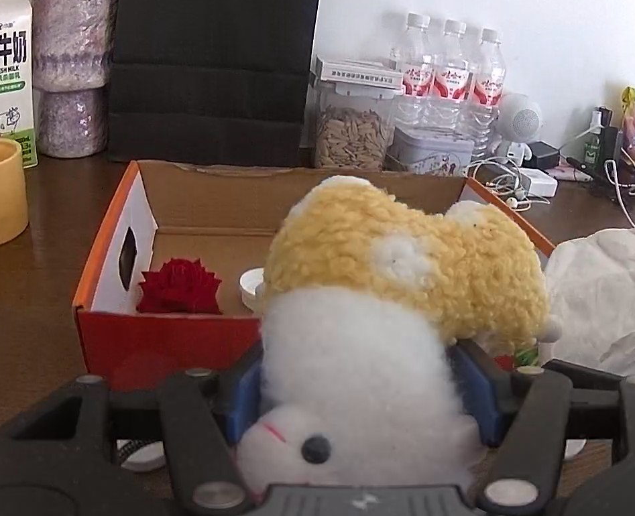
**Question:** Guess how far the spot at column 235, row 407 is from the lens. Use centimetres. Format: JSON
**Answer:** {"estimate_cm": 10.3}

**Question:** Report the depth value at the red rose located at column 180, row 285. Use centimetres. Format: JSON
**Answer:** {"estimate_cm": 33.7}

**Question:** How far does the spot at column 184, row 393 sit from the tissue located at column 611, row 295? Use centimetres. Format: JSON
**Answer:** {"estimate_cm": 18.4}

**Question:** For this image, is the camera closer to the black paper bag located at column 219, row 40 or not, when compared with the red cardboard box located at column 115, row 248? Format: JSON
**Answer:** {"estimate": false}

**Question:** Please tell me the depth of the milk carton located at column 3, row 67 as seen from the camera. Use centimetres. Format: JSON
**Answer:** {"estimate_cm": 48.0}

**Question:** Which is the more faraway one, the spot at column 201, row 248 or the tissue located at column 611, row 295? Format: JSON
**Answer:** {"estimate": "spot at column 201, row 248"}

